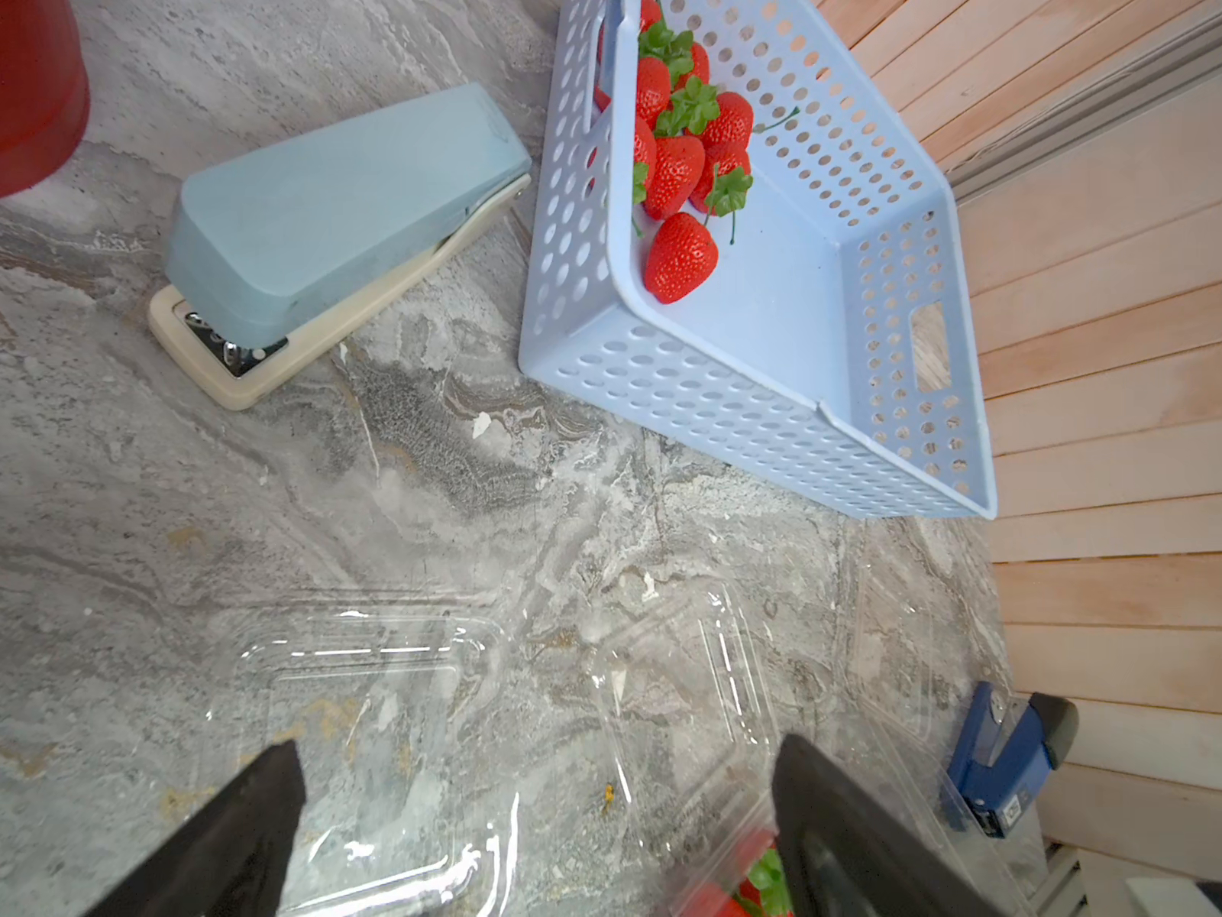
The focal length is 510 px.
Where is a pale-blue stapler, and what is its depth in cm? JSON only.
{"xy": [311, 227], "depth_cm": 13.3}
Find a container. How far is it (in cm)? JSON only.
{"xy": [785, 396], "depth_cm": 21.5}
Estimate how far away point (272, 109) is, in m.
0.197
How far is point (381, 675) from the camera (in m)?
0.183
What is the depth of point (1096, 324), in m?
0.553
